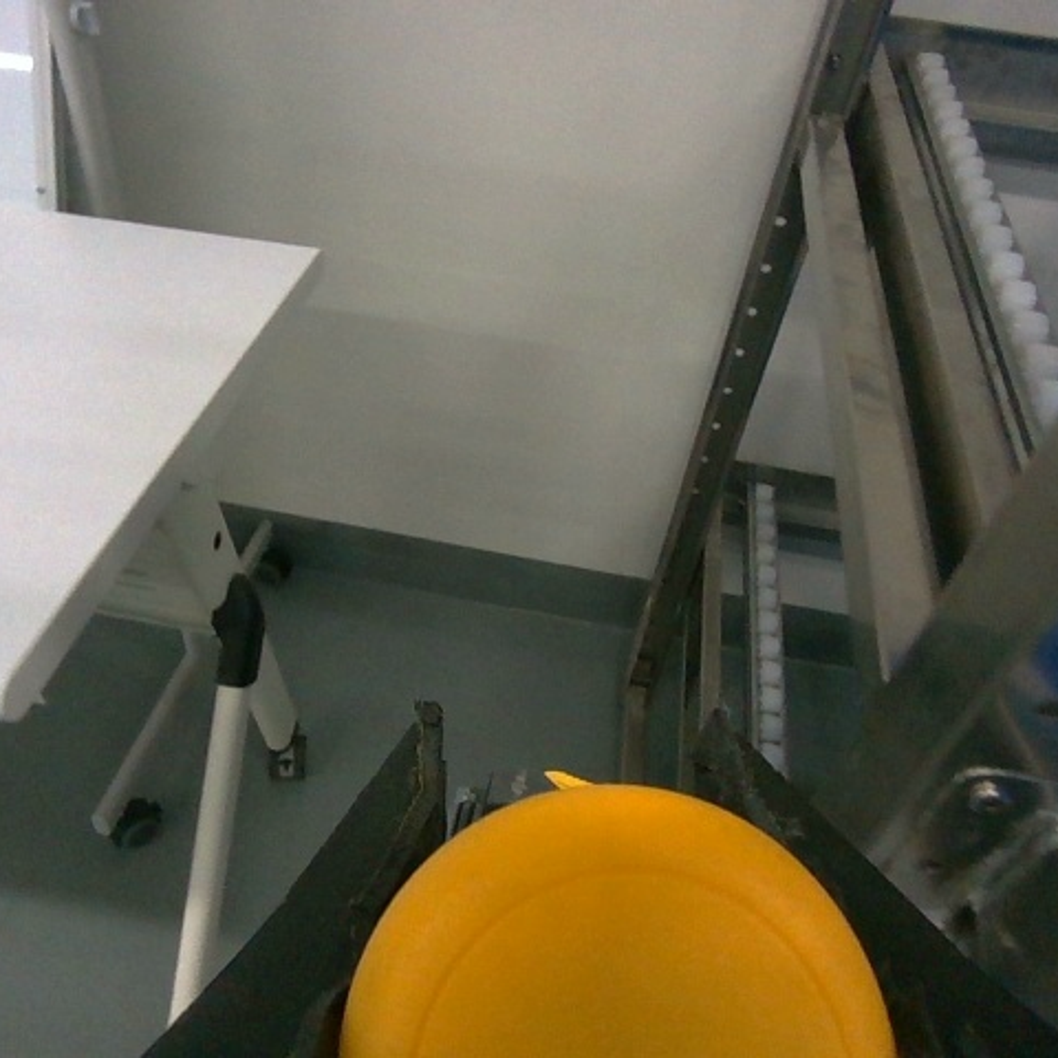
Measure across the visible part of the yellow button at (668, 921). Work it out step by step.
Real size ≈ 3.4 cm
Opposite edges: (380, 921), (845, 921)
Size in pixels = 845 - 380 = 465 px
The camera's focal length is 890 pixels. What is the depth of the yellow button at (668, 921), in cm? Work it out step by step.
Depth = focal length · real size / size in pixels = 890 · 3.4 / 465 = 6.5 cm
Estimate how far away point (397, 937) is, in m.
0.065
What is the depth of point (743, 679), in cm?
103.8
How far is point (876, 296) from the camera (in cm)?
60.9
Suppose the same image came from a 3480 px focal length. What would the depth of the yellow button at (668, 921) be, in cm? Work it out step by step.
Depth = focal length · real size / size in pixels = 3480 · 3.4 / 465 = 25.4 cm
